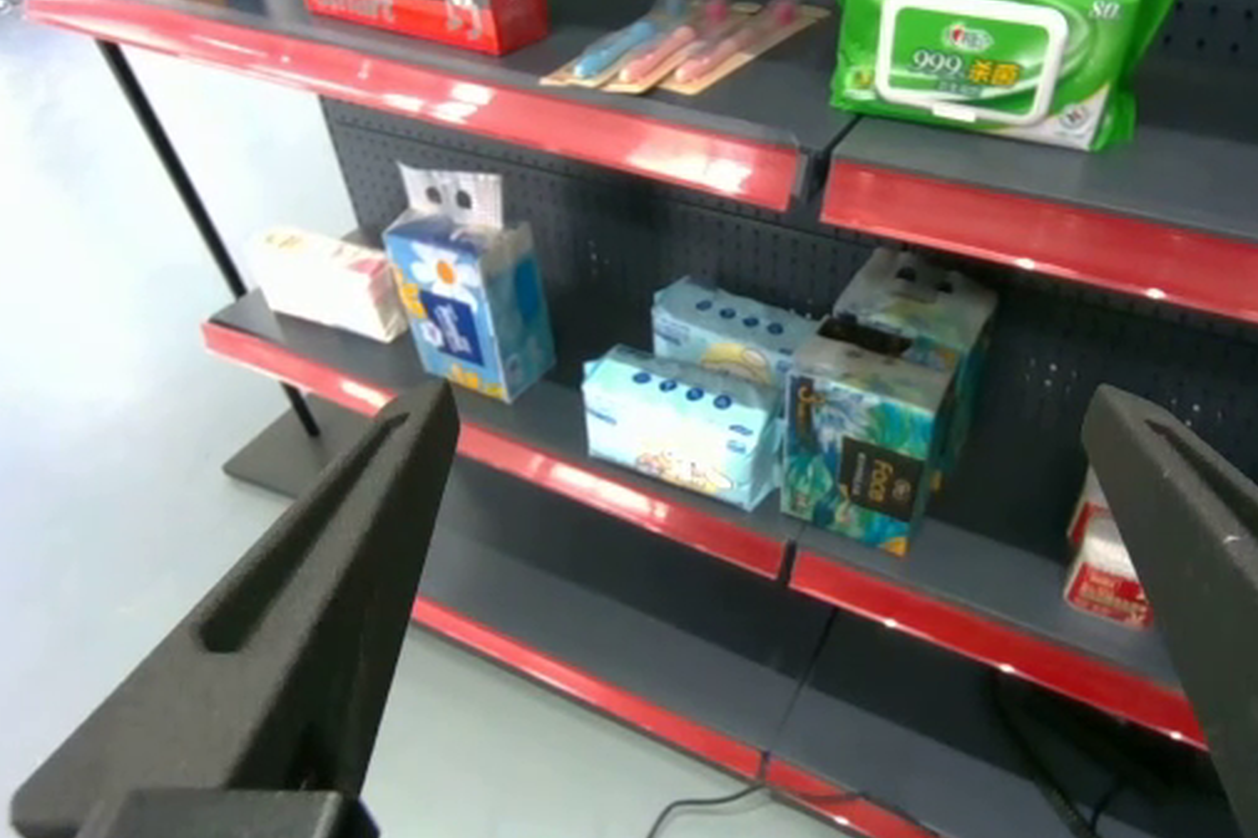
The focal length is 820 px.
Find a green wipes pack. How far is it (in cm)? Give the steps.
Pixel: (983, 58)
Edges: (839, 67), (1134, 67)
Span in the image = 1134 − 839 = 295 px
Actual span ≈ 18.7 cm
Depth = focal length × actual span ÷ span in the image = 820 × 18.7 ÷ 295 = 52.0 cm
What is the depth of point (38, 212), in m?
2.094
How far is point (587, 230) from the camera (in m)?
1.009
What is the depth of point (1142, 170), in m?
0.515
